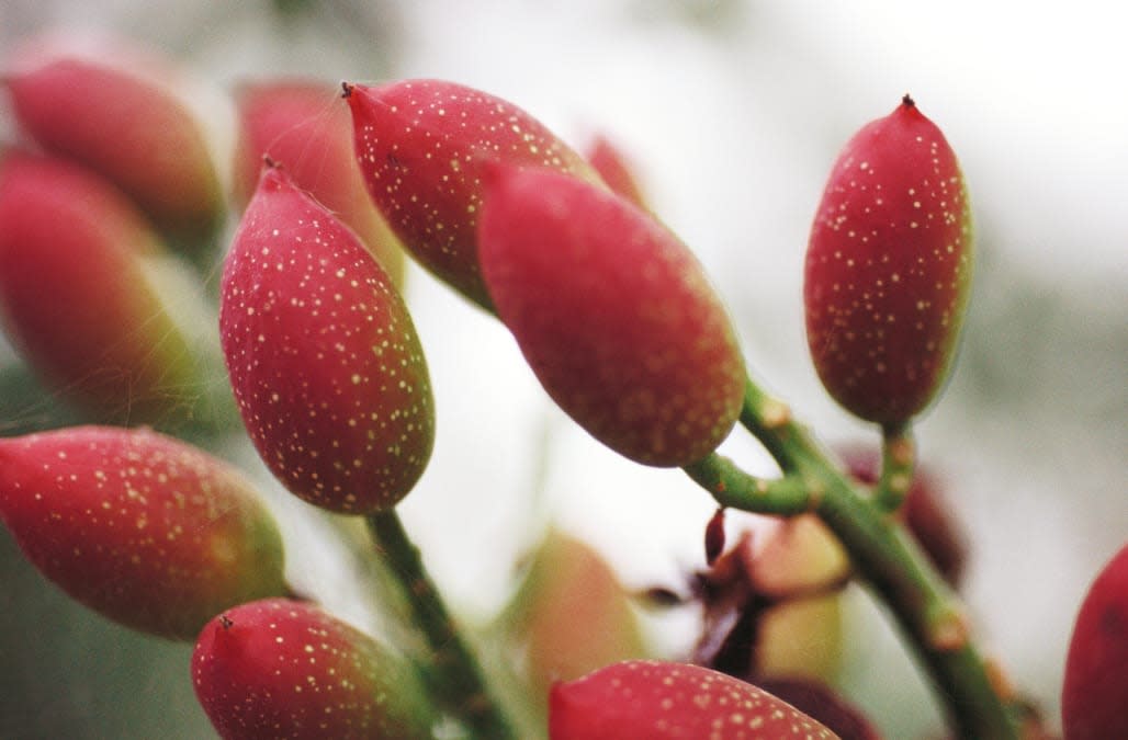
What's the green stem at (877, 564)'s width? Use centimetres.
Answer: about 0.4 centimetres
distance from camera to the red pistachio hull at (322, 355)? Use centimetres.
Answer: about 11.5 centimetres
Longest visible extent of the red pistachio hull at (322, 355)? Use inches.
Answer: about 0.9 inches
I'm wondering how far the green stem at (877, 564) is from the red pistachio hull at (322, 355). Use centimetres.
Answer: about 4.1 centimetres
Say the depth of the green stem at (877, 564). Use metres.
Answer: about 0.129 metres
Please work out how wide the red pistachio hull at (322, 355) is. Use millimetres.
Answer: about 11 millimetres
